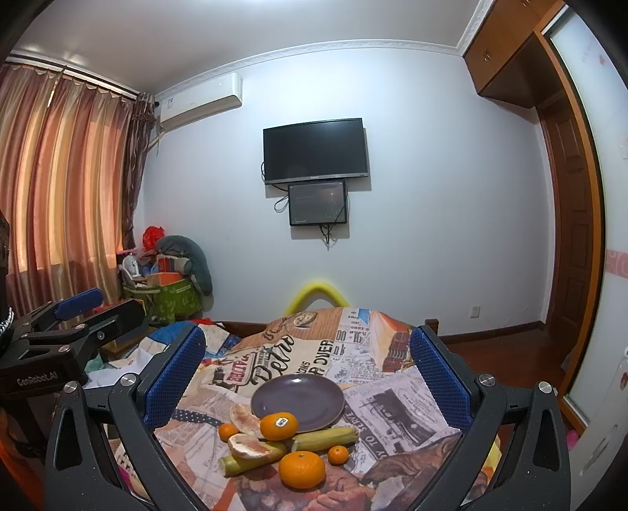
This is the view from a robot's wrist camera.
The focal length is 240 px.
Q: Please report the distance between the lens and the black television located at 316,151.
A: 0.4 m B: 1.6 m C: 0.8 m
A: B
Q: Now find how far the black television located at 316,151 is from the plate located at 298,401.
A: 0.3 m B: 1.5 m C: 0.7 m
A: B
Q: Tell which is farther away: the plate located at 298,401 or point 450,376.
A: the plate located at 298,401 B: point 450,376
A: A
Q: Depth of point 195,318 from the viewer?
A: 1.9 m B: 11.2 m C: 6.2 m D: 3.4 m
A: A
